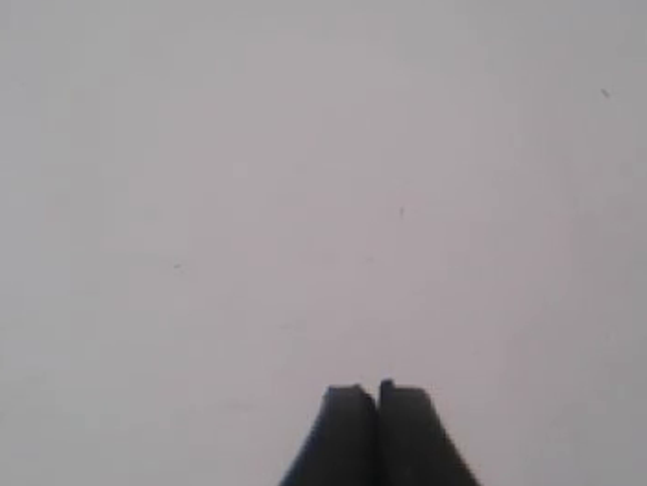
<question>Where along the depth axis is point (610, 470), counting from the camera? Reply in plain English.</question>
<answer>I'd say 26.6 cm.</answer>
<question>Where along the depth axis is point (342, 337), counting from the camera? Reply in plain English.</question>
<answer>I'd say 30.9 cm.</answer>
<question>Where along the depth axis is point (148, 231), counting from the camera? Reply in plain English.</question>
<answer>I'd say 35.3 cm.</answer>
